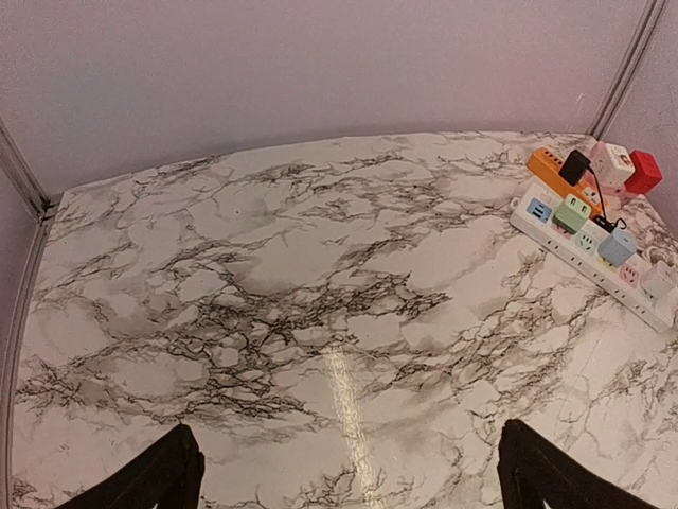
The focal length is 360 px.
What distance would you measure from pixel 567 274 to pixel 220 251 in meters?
0.464

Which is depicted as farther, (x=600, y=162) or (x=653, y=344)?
(x=600, y=162)

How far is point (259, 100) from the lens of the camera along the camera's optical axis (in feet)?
1.621

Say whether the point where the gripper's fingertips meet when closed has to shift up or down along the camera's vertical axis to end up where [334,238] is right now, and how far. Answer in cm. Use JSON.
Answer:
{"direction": "up", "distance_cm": 8.3}

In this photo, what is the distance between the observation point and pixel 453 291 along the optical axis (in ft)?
1.346

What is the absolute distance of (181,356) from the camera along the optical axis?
0.343 metres

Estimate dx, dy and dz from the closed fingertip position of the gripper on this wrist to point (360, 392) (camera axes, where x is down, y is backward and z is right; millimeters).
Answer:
(75, -243, 14)

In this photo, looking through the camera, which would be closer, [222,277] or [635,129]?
[222,277]

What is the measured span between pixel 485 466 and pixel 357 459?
0.127m

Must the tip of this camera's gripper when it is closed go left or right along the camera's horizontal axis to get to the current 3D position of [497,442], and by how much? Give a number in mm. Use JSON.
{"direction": "right", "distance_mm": 152}

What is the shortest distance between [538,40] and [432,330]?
1.778 ft

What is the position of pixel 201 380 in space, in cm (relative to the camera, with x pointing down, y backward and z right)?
(12.0, -33.1, -14.6)

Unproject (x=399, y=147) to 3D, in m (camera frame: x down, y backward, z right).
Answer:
(-0.187, -0.565, 0.089)

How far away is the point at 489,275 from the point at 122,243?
19.21 inches

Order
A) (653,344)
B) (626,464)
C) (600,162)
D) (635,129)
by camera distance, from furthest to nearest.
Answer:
(635,129) > (600,162) > (653,344) > (626,464)

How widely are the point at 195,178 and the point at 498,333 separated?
18.46 inches

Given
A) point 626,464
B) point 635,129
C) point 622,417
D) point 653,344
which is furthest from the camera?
point 635,129

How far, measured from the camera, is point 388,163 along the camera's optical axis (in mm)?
539

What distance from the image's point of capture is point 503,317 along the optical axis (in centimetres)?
39.2

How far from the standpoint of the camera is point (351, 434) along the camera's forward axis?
31.1cm

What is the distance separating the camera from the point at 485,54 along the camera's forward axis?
506 millimetres

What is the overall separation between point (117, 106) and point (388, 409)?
0.543m

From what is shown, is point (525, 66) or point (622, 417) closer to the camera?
point (622, 417)

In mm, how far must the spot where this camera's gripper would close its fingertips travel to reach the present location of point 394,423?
252

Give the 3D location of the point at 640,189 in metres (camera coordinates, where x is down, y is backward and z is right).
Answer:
(-0.137, -0.509, 0.557)

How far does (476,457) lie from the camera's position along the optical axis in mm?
299

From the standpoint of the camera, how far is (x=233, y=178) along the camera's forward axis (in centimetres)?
50.2
